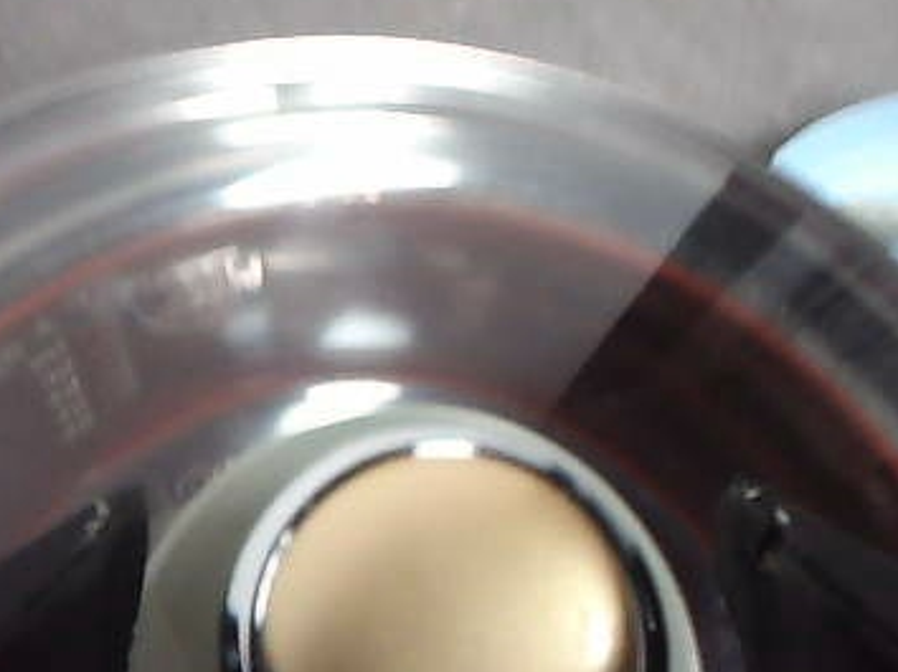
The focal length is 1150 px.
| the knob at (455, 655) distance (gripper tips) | 0.017 metres |
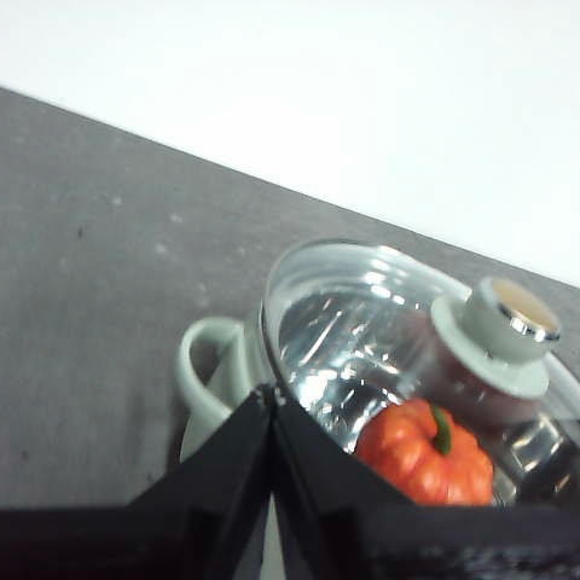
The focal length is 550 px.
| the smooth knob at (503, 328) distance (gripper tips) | 0.171 metres |
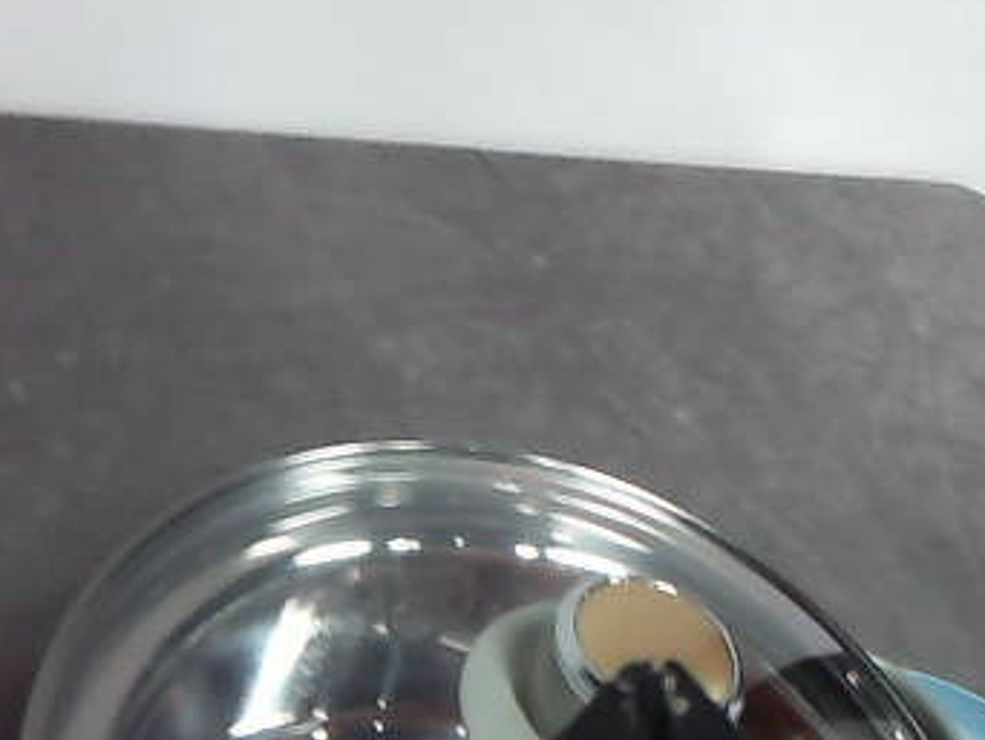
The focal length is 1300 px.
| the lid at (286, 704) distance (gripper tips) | 0.252 metres |
